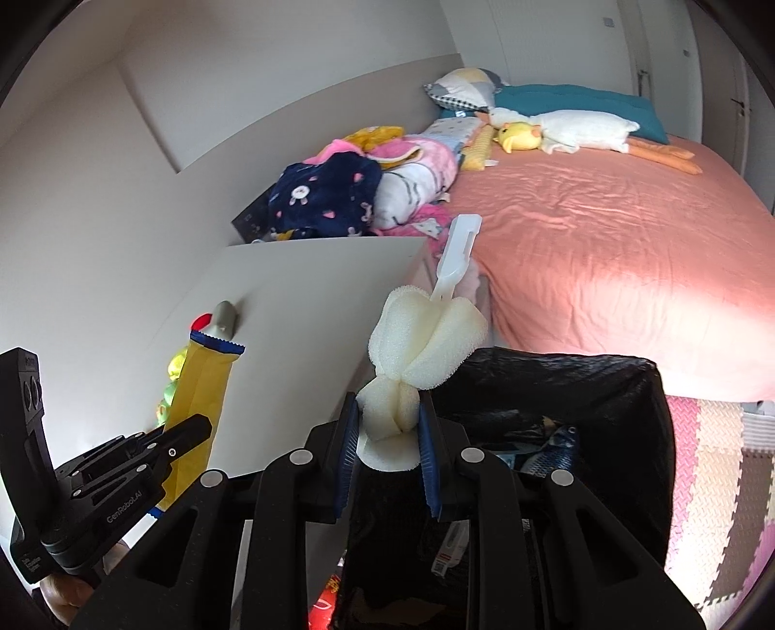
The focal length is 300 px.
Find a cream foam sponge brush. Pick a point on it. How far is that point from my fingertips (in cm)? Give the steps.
Where the fingertips would meet: at (391, 407), depth ~ 12.9 cm
Cream foam sponge brush: at (424, 335), depth ~ 11.9 cm
Ahead = object depth - fingertip depth = 11.9 - 12.9 = -1.0 cm
Right of the fingertips ~ 1.3 cm
Down from the fingertips ~ -3.3 cm
Distance = sqrt(ahead**2 + right**2 + down**2) = sqrt((-1.0)**2 + 1.3**2 + (-3.3)**2) = 3.7 cm
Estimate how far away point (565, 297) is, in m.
0.635
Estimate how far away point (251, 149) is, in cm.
57.6
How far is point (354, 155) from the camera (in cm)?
51.8
